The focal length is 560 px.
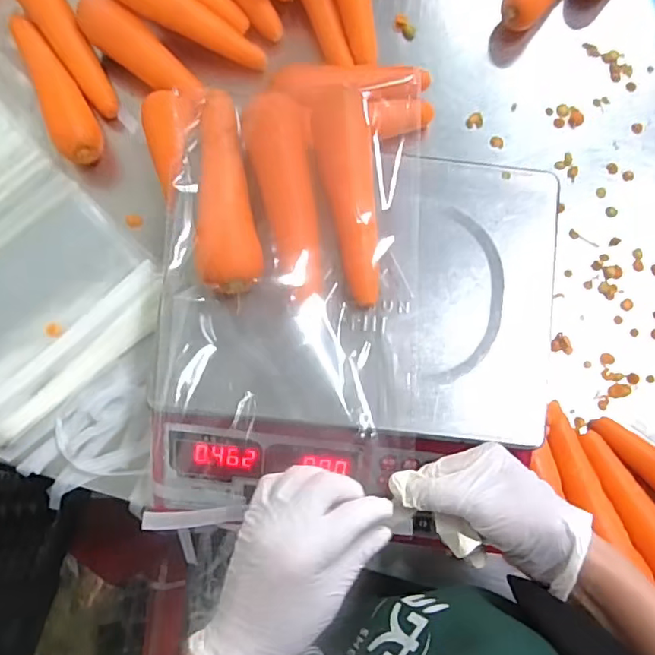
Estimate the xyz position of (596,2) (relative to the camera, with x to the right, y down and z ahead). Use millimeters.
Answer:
(291, -342, 635)

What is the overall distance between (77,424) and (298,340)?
235mm

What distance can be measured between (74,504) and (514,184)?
0.583 metres

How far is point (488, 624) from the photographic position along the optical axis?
252mm

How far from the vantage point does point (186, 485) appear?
45.0cm

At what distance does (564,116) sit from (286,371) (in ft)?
1.344

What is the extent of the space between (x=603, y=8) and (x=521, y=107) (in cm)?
16.3

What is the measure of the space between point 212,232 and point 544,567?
31.2 centimetres

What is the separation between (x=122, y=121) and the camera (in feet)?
1.976

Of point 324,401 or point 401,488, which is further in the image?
point 324,401

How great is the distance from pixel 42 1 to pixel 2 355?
332 mm

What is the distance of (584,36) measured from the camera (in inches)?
24.76

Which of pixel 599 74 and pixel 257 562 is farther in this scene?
pixel 599 74

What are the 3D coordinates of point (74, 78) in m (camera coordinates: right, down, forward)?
(-0.234, -0.226, 0.587)

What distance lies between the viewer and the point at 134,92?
2.003ft

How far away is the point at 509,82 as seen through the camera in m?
0.605

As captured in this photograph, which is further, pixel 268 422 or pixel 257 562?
pixel 268 422

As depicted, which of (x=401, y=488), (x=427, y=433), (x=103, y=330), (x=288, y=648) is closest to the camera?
(x=288, y=648)

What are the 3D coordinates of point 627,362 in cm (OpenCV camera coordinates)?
(28.6, 3.5, 51.2)

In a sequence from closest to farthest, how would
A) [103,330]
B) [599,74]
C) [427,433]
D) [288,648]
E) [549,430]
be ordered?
[288,648] < [427,433] < [549,430] < [103,330] < [599,74]

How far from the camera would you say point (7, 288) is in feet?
1.771

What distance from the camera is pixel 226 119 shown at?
447 mm

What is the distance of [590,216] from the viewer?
560mm
